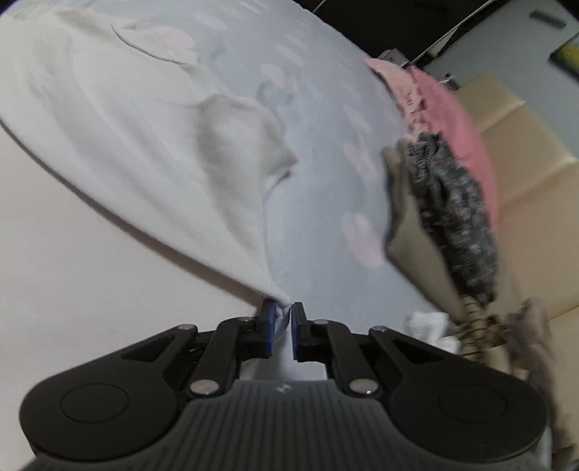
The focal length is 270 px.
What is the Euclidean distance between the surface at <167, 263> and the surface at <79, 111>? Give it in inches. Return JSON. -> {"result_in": 5.5}
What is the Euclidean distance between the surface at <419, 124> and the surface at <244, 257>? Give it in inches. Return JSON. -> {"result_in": 31.7}
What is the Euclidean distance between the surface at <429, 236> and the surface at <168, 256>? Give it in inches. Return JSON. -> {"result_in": 11.1}
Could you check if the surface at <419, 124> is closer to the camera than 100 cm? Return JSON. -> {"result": true}
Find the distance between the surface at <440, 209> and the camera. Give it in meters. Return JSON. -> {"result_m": 0.278}
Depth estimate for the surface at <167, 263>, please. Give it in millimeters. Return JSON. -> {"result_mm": 152}
